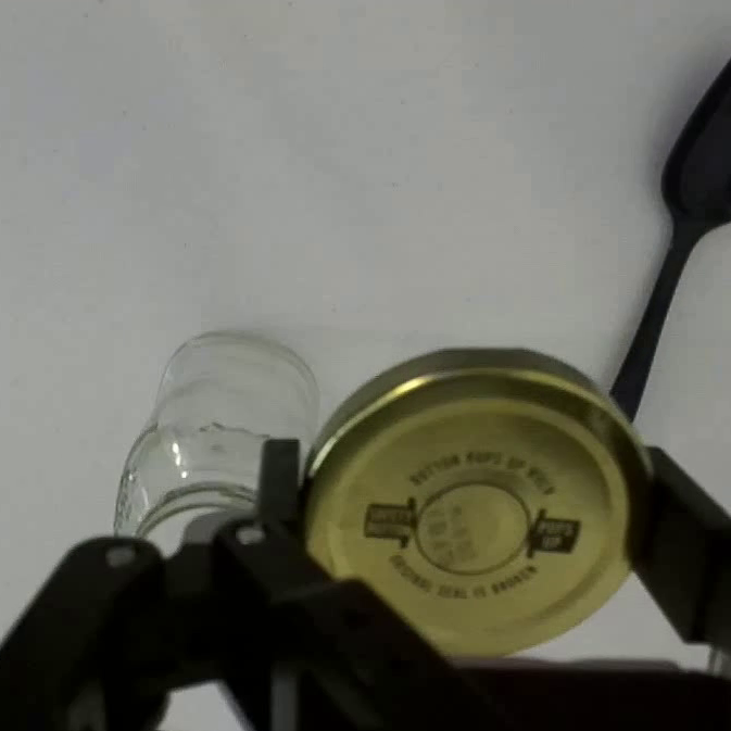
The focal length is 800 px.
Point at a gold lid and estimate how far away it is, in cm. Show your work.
Pixel: (479, 465)
Edge pixels: (349, 399), (618, 587)
Apparent size = sqrt((618 - 349)**2 + (587 - 399)**2) = 328 px
Actual size ~ 6.1 cm
Distance = focal length * actual size / apparent size = 800 * 6.1 / 328 = 14.9 cm
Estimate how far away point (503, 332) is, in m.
0.422
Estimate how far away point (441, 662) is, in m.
0.087
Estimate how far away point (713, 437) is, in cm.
44.7
